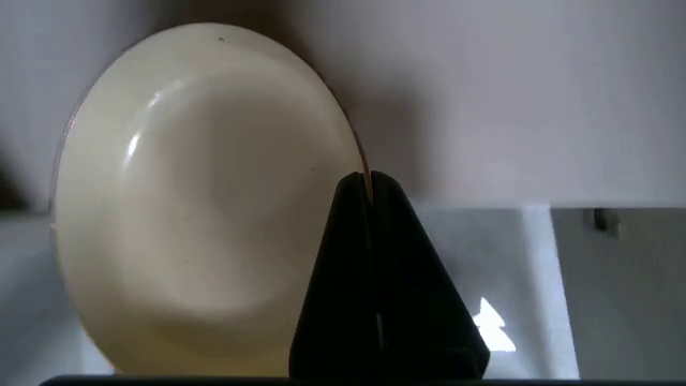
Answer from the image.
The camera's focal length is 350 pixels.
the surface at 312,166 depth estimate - 0.15 m
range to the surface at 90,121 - 0.16 m
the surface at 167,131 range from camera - 0.16 m
